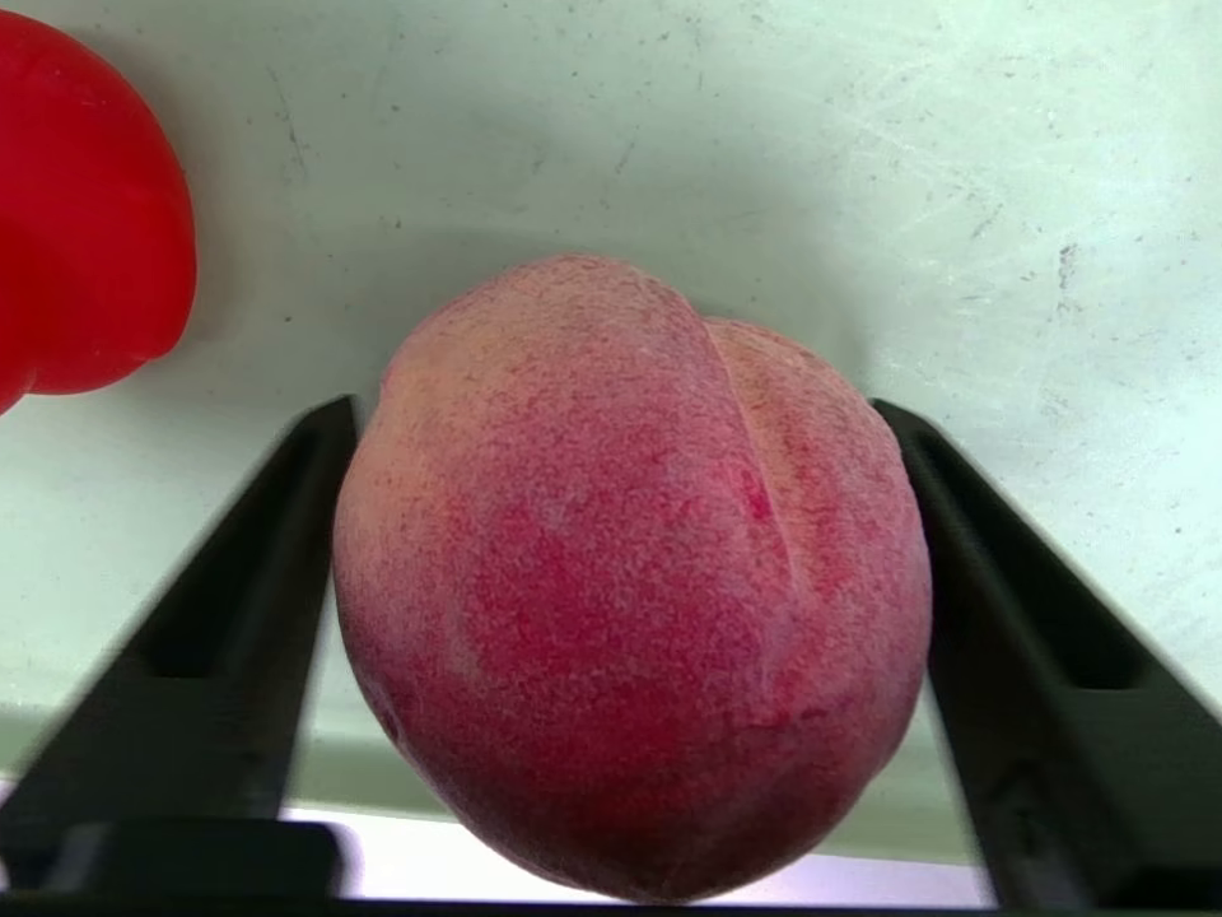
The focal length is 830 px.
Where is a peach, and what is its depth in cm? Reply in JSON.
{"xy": [633, 562], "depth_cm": 6.4}
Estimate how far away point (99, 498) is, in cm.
14.7
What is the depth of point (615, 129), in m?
0.114
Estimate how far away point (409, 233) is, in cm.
12.2
